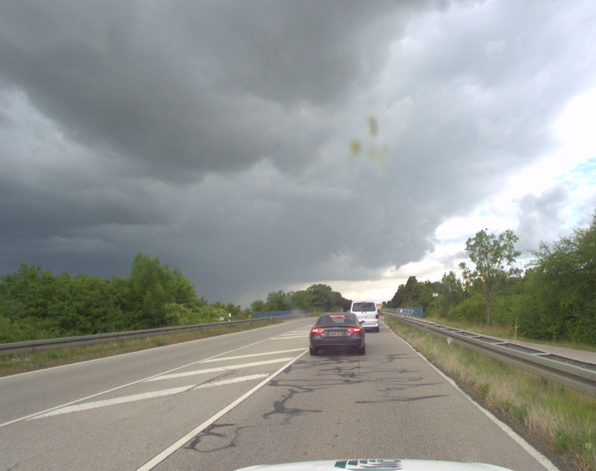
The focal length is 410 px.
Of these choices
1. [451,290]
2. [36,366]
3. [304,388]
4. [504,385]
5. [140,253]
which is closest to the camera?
[504,385]

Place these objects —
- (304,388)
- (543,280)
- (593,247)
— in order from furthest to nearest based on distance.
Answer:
(543,280), (593,247), (304,388)

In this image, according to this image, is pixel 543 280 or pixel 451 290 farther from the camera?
pixel 451 290

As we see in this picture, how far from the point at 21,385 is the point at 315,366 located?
6.44 meters

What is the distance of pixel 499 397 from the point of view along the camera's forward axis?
17.9 feet

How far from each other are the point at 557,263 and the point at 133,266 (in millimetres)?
23469

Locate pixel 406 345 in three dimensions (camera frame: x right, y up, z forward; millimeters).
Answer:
(4233, -4202, 14970)

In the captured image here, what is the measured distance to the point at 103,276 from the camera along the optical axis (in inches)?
1079

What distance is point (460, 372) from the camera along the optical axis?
790 centimetres

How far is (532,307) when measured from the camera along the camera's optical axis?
1704 cm

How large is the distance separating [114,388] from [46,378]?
9.80 feet

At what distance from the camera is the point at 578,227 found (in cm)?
1364

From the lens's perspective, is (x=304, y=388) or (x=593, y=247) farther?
(x=593, y=247)

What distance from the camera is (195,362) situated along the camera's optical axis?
1229 centimetres

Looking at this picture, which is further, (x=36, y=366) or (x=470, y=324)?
(x=470, y=324)

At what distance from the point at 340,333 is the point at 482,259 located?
1491 centimetres

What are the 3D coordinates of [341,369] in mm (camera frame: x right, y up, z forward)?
(1102, -3293, 9754)

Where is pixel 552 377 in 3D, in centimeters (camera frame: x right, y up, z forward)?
(347, -187, 484)

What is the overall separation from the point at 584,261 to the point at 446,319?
22755mm

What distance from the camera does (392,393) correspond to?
670 centimetres

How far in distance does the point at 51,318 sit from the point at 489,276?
2480 cm

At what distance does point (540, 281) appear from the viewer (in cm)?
1447

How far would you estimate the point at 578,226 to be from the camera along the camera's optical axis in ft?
45.7
